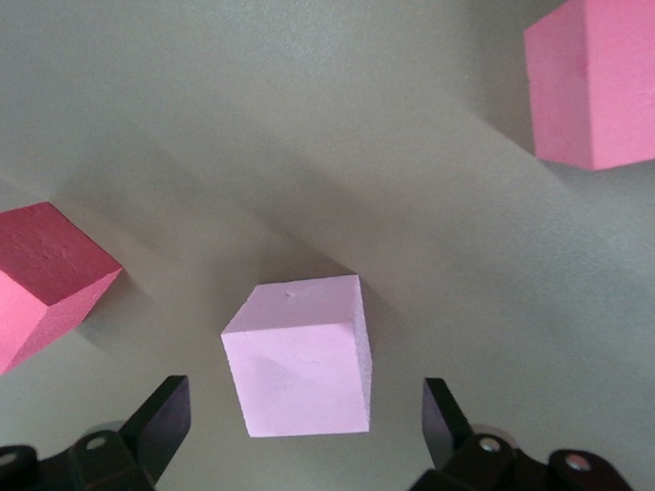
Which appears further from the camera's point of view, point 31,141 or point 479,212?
point 31,141

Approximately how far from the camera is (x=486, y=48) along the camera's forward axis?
18.7 cm

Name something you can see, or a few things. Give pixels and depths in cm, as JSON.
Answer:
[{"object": "pale pink block", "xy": [301, 368], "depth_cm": 18.5}]

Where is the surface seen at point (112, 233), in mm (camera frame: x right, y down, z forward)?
(-136, -10, 245)

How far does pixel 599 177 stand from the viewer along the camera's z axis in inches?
7.79

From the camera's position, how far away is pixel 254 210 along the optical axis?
22.8cm

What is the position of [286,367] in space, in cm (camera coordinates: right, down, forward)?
(-2.1, 5.5, 18.6)

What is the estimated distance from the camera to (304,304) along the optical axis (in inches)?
7.99

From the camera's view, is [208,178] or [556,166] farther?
[208,178]

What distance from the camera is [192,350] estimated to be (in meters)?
0.27

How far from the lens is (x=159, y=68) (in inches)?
8.26

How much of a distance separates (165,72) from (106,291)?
14.4 centimetres

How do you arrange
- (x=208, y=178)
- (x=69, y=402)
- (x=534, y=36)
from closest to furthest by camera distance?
(x=534, y=36)
(x=208, y=178)
(x=69, y=402)

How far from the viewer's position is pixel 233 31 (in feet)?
0.65

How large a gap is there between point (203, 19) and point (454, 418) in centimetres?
21.2

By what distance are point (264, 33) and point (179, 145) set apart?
0.08m

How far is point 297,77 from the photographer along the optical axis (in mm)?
202

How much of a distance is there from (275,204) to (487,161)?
0.12m
